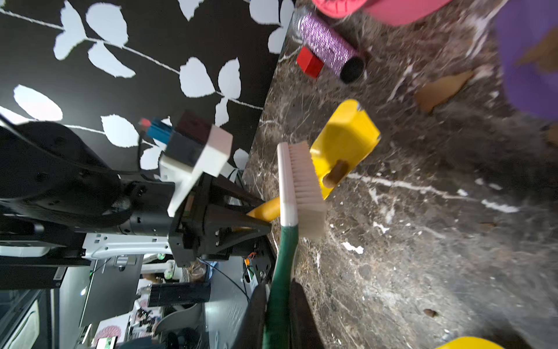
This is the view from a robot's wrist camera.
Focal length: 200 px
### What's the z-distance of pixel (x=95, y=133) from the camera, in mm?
Approximately 532 millimeters.

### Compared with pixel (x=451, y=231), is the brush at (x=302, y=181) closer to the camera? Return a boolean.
True

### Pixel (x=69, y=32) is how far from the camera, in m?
0.443 meters, roughly.

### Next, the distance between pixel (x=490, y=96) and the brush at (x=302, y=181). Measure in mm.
Around 165 millimeters.

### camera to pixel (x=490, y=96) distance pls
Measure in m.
Depth: 0.154 meters.

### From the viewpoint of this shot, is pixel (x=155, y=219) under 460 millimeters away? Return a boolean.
True

